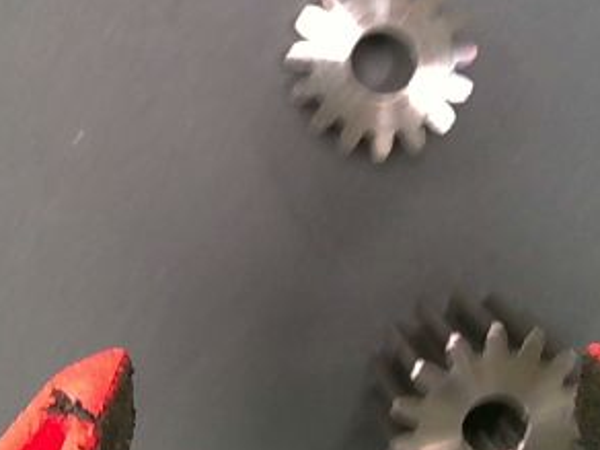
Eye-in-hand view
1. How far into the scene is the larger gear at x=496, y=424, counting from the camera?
The depth is 0.208m.
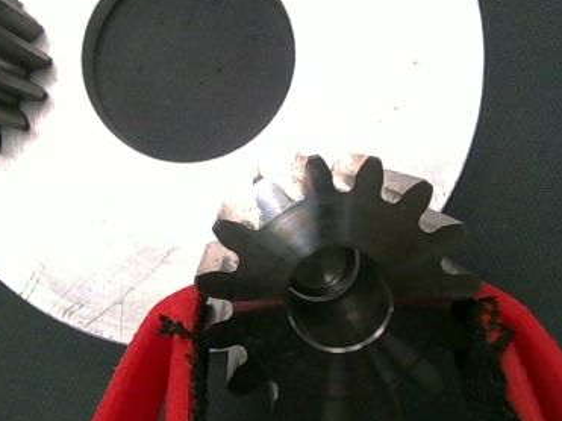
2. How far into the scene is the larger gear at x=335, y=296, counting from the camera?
The depth is 0.091m.
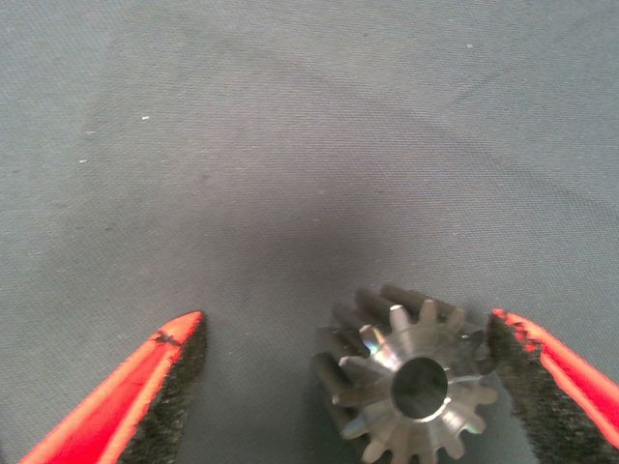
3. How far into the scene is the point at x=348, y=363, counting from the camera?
The depth is 0.084m.
